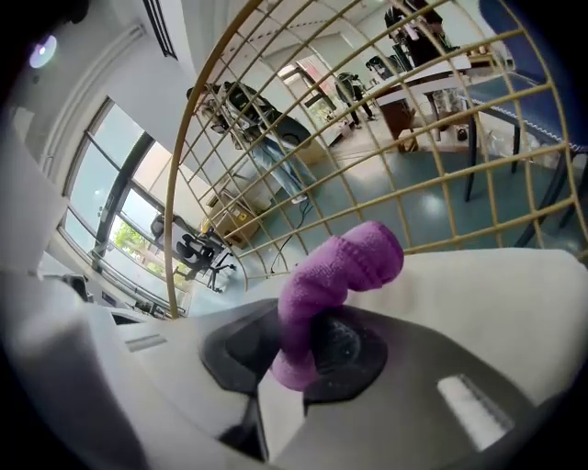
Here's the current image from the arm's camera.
If you measured straight from the spot at (309, 173) to the cloth @ (335, 274) with a ruler, what would you get in m?
=> 1.382 m
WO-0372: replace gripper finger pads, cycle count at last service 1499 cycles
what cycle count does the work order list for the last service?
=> 1499 cycles
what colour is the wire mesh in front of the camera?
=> gold / brass
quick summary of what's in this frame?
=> A gripper holds a rolled purple cloth-like item by a gold wire mesh, with people, chairs and large windows in the room behind.
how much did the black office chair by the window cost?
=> Can't tell its price from the photo.
